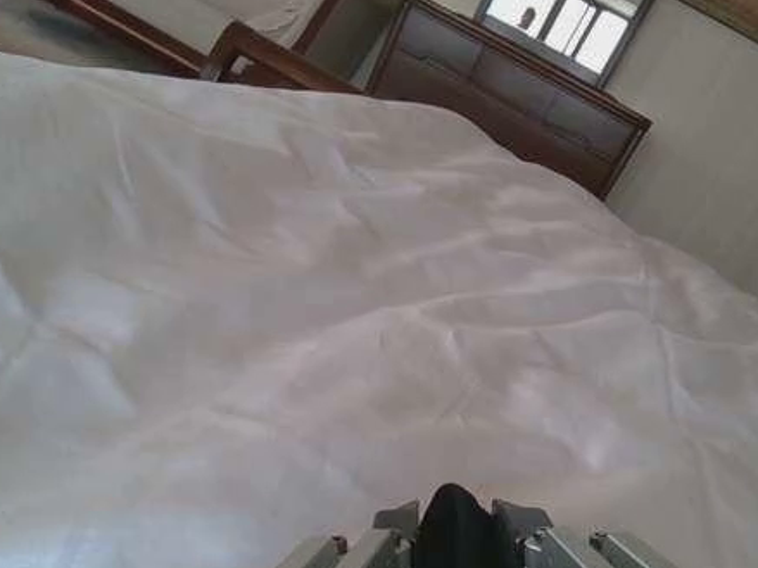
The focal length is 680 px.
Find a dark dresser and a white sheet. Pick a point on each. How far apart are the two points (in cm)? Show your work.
Dark dresser: at (444, 61), depth: about 284.6 cm
White sheet: at (187, 325), depth: about 27.4 cm
Difference across the image: about 128.8 cm
Depth difference = 284.6 - 27.4 = 257.2 cm
Distance = sqrt(difference across the image^2 + depth difference^2) = sqrt(128.8^2 + 257.2^2) = 287.6 cm
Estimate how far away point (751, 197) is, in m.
3.21
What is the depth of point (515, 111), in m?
2.86
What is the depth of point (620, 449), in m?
0.36
